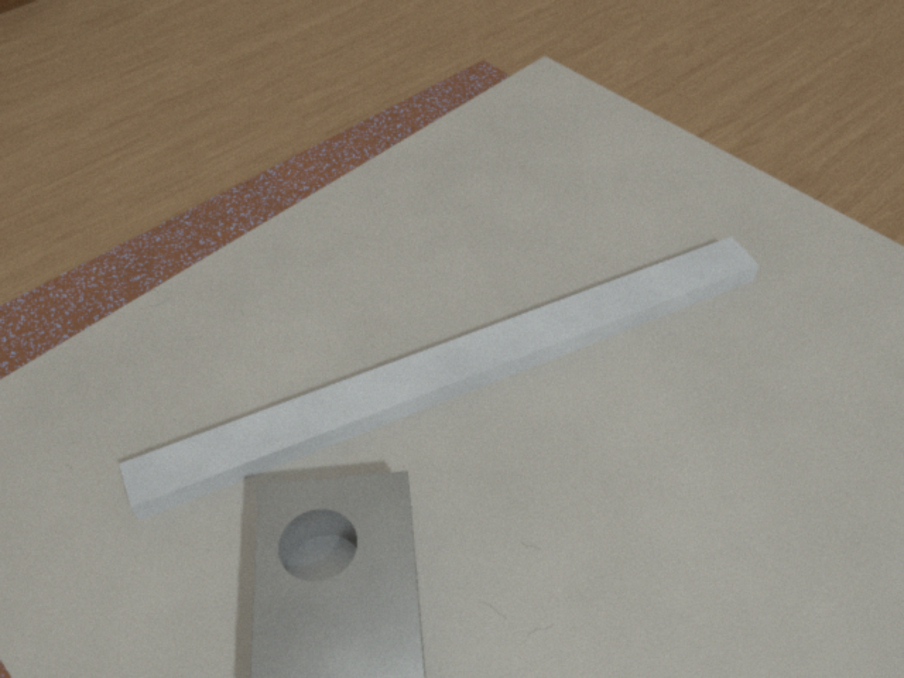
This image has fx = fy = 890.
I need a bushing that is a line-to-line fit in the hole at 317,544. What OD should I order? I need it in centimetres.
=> 3
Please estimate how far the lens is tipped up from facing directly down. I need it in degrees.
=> 40
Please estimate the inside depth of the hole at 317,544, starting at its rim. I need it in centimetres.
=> 2
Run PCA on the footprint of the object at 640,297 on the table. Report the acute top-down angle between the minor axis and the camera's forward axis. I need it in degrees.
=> 25
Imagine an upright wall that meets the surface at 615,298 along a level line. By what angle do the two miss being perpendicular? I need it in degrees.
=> 0
